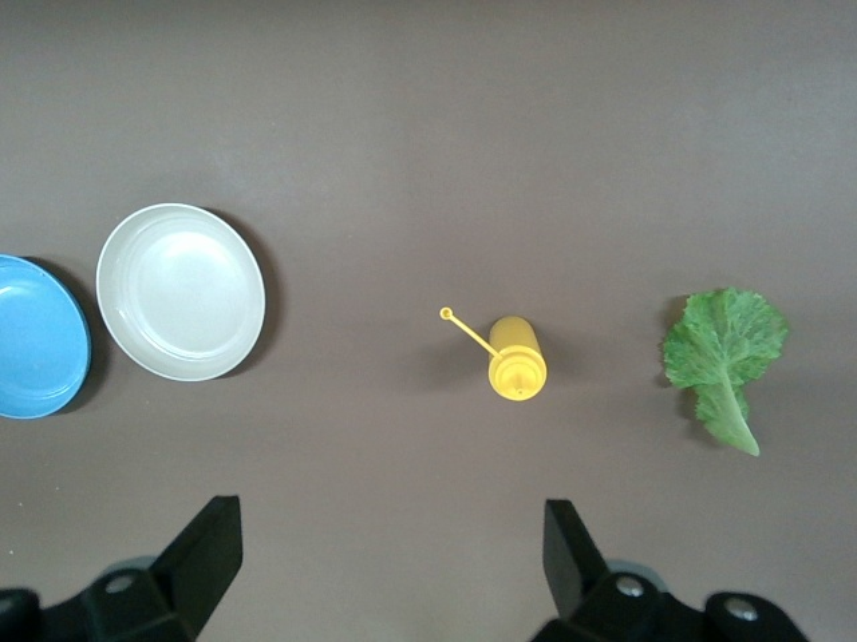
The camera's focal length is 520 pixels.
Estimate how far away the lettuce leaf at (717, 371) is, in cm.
53.1
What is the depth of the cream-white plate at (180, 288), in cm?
58.8
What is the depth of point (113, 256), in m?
0.570
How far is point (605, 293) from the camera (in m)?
0.542
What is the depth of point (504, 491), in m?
0.597
